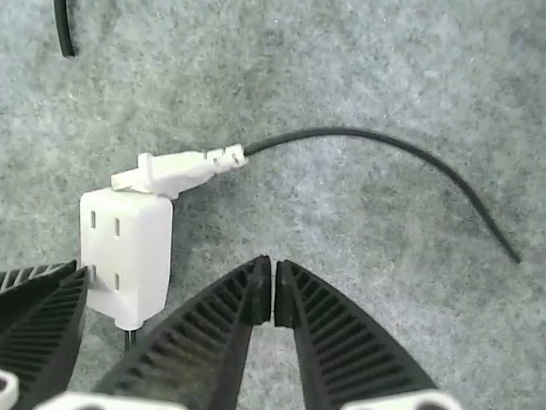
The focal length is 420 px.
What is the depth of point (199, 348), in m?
0.09
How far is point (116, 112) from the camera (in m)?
0.18
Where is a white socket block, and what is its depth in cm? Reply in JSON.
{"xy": [124, 225], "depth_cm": 15.3}
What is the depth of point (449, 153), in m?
0.17
